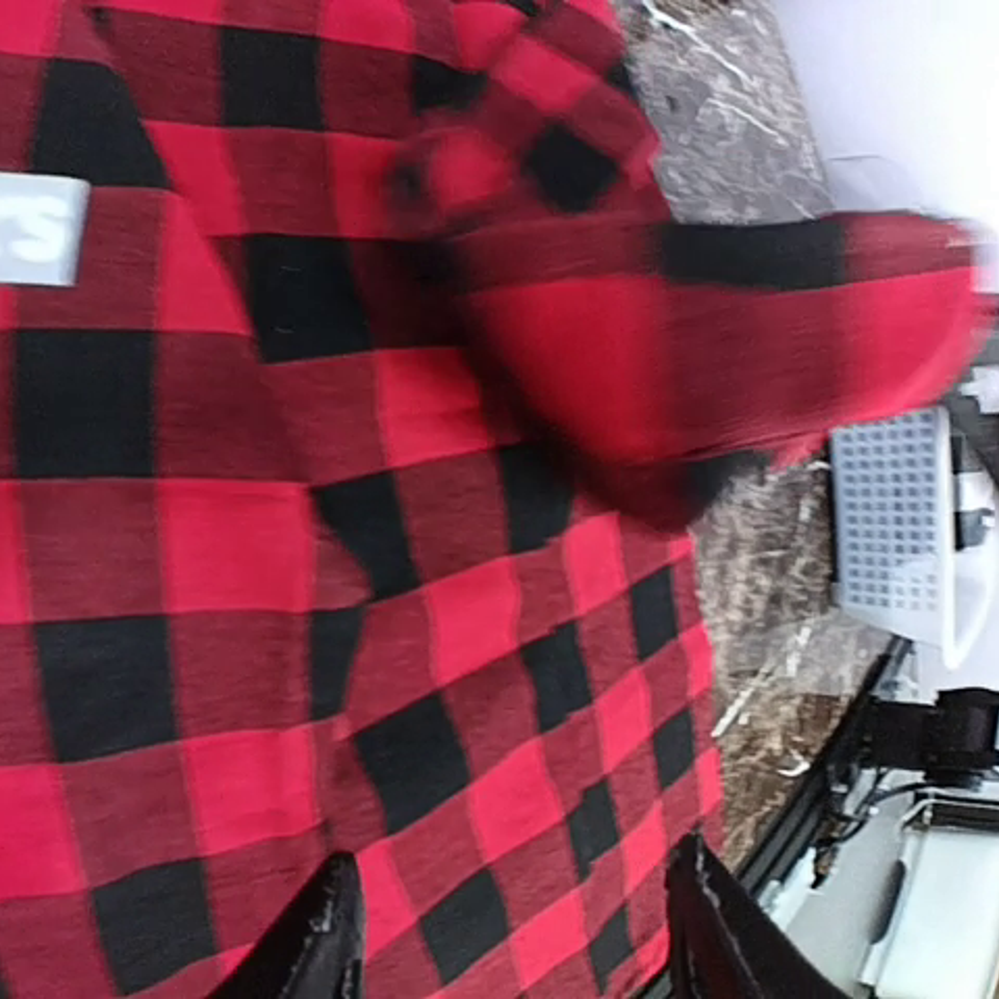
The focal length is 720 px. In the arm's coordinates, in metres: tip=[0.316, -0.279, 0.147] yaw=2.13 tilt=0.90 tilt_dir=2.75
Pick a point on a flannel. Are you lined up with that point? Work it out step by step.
Flannel: at (273, 550)
Where the gripper would land if lowered straight down: (201, 724)
Offset right in the image: about 0.017 m
Offset up in the image: about 0.047 m
Image right, in the arm's axes = (cos(yaw), sin(yaw)) = (cos(2.13), sin(2.13)) = (-0.531, 0.848)
Image up, in the arm's axes = (-sin(yaw), cos(yaw)) = (-0.848, -0.531)
Move = offset right * image right + offset up * image up = 0.017 * (-0.531, 0.848) + 0.047 * (-0.848, -0.531) = (-0.049, -0.011) m
New position = tip + move = (0.316, -0.279) + (-0.049, -0.011) = (0.267, -0.290) m
Distance to move = sqrt((-0.049)^2 + (-0.011)^2) = 0.050 m
Lined up (within 0.02 m)? 0.050 >= 0.02, so no
